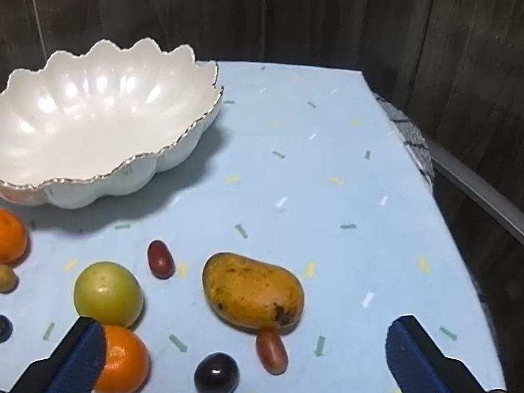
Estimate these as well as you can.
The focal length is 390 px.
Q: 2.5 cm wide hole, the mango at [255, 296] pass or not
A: no
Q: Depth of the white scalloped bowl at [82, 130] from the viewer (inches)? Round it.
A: 16 in
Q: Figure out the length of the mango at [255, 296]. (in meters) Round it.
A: 0.07 m
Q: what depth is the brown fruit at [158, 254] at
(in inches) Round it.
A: 11 in
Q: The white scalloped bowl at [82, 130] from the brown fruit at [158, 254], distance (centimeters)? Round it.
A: 22 cm
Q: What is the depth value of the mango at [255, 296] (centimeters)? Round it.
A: 24 cm
